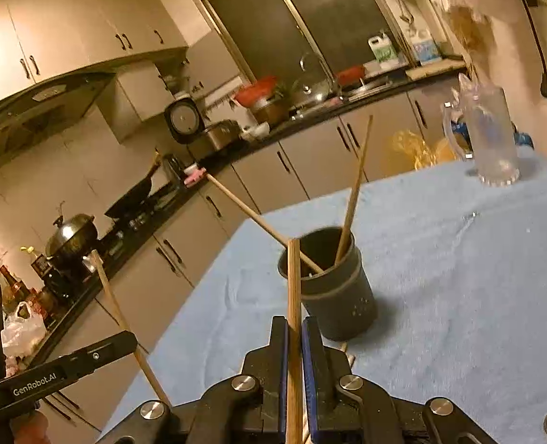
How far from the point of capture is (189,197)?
4.636 ft

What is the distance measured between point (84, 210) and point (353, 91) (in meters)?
1.669

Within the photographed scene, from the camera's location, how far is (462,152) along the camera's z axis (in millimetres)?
422

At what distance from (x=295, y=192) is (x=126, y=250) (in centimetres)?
101.4

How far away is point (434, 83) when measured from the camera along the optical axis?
1.101 metres

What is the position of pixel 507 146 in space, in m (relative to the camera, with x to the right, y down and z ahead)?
(0.354, -0.128, 0.334)

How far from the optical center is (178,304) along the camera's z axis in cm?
119.0

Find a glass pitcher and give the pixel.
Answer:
[489,144]

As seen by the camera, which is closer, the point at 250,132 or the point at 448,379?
the point at 448,379

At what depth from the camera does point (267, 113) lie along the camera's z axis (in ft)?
5.966

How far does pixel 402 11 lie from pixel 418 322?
182.1 centimetres

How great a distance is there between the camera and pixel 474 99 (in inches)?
12.82

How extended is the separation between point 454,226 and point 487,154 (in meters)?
0.142

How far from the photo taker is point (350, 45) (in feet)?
5.481

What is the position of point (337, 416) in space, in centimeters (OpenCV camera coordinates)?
(1.7, 5.2, 6.5)

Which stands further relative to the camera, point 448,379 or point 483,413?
point 448,379

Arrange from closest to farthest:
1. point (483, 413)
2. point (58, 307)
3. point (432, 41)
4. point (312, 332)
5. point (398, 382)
point (312, 332), point (483, 413), point (398, 382), point (58, 307), point (432, 41)

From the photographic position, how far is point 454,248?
1.031 ft
